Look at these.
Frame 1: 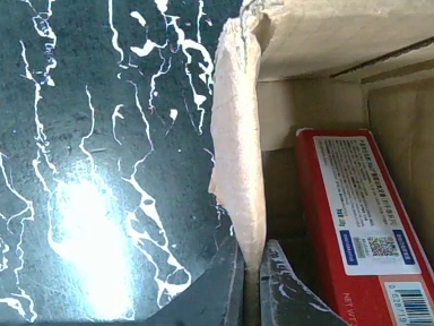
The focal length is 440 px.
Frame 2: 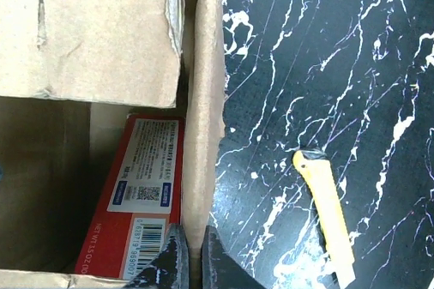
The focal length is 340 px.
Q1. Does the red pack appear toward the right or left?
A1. left

